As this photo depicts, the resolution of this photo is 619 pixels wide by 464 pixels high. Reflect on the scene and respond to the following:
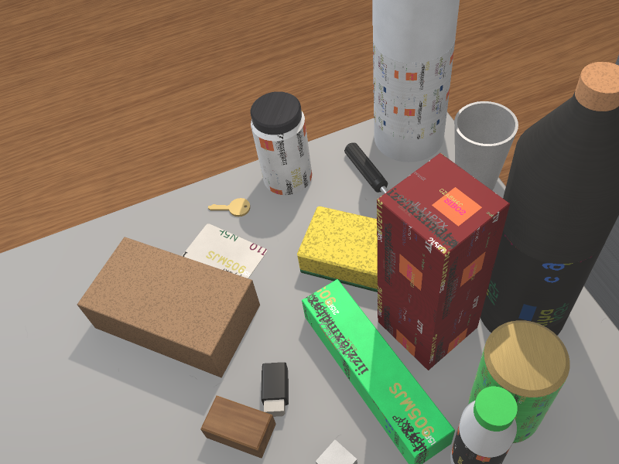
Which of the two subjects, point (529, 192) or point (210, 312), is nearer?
point (529, 192)

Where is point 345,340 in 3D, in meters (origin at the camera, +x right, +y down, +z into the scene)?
(0.035, 0.105, 0.626)

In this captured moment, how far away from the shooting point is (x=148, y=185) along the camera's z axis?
1.78 m

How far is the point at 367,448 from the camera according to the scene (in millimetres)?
605

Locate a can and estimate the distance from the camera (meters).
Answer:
(524,370), 0.508 meters

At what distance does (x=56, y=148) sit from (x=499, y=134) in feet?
4.95

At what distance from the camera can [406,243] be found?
1.683 feet

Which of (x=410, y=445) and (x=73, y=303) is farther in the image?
(x=73, y=303)

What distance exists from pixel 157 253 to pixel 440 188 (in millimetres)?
324

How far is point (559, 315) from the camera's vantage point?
1.967 ft

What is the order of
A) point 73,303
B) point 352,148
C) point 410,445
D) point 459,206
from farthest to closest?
1. point 352,148
2. point 73,303
3. point 410,445
4. point 459,206

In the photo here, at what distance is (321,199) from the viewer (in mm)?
780

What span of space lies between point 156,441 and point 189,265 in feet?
0.58

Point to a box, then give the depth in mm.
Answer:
(377, 374), 603 mm

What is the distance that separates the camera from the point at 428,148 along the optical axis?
788 mm

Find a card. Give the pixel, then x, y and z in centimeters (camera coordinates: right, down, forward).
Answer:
[225, 251], at (-9.7, 2.3, 74.7)

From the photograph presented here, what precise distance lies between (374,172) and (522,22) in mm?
1512

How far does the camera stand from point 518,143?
0.49 m

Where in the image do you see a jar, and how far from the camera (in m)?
(281, 142), 0.707 m

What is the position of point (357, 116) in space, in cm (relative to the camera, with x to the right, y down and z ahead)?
(13.6, -33.1, 186.1)

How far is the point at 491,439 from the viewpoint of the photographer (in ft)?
1.61
